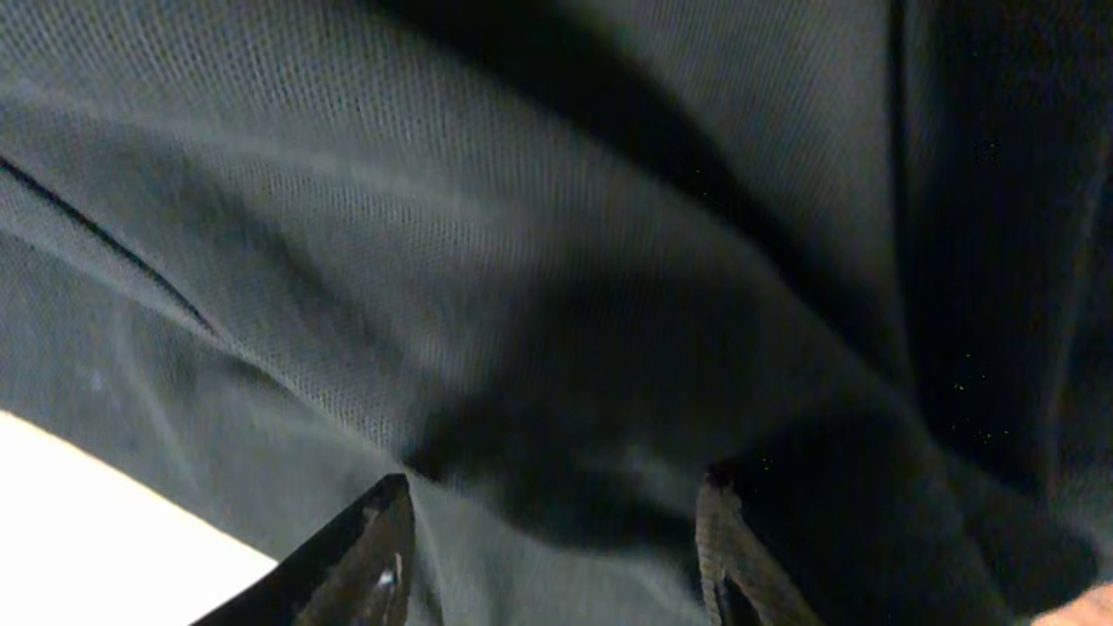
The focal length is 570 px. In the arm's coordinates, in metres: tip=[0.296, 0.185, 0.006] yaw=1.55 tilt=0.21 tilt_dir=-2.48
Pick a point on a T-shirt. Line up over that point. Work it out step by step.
T-shirt: pixel (520, 226)
Going straight down, the gripper lands at: (555, 493)
Error right in the image: about -0.005 m
Error up in the image: about 0.048 m
Image right, in the arm's axes = (cos(yaw), sin(yaw)) = (cos(1.55), sin(1.55)) = (0.021, 1.000)
Image up, in the arm's axes = (-sin(yaw), cos(yaw)) = (-1.000, 0.021)
Move = error right * image right + error up * image up = -0.005 * (0.021, 1.000) + 0.048 * (-1.000, 0.021) = (-0.048, -0.004) m
New position = tip + move = (0.296, 0.185) + (-0.048, -0.004) = (0.248, 0.181) m
Length of the move = sqrt((-0.048)^2 + (-0.004)^2) = 0.048 m
Lined up before moving (within 0.02 m)? 0.048 >= 0.02, so no
